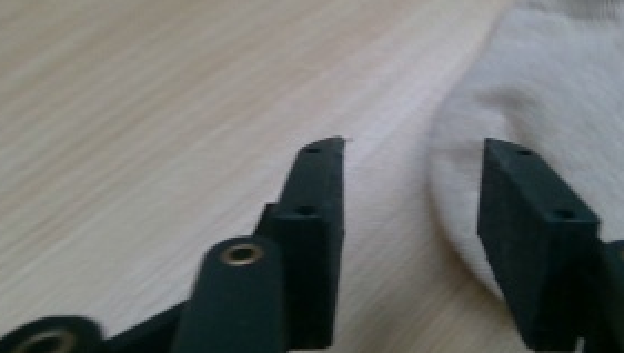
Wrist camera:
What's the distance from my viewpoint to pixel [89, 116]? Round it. roughly 18 cm
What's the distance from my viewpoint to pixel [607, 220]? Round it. roughly 13 cm
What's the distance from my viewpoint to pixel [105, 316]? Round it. roughly 14 cm
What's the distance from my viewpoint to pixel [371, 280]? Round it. roughly 14 cm
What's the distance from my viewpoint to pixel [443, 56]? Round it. roughly 17 cm
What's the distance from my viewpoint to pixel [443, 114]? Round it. roughly 15 cm
